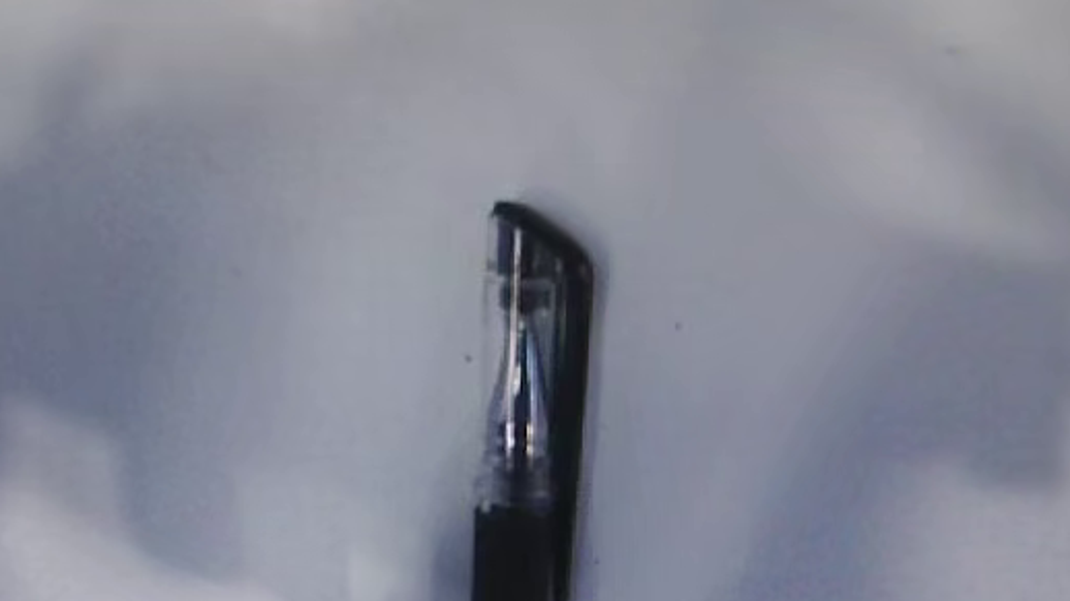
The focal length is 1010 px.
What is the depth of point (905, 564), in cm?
13.0
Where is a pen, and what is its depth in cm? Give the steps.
Location: (513, 566)
Opposite edges: (472, 589), (569, 594)
Size in the image = √((569 − 472)² + (594 − 589)²) = 97 px
True size ≈ 1.3 cm
Depth = focal length × true size / size in the image = 1010 × 1.3 / 97 = 13.5 cm
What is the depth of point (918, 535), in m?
0.129
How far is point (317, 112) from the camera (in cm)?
12.8
